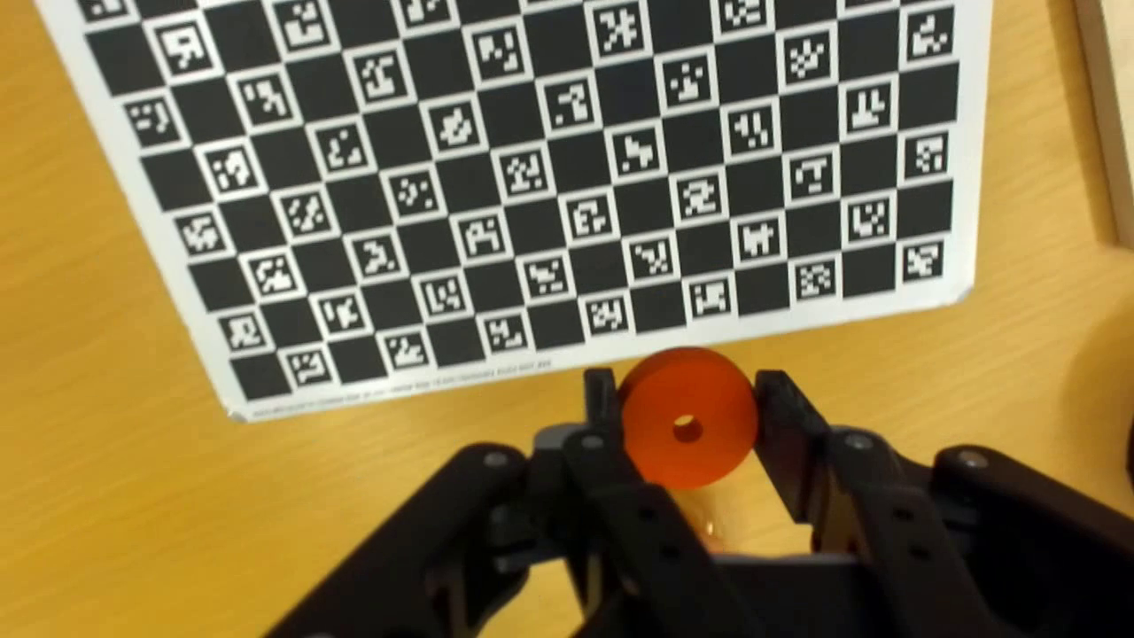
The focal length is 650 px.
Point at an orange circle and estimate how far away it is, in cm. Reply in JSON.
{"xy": [683, 393], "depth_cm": 15.9}
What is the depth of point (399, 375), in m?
0.260
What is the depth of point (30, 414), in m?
0.273
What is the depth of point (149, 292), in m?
0.256
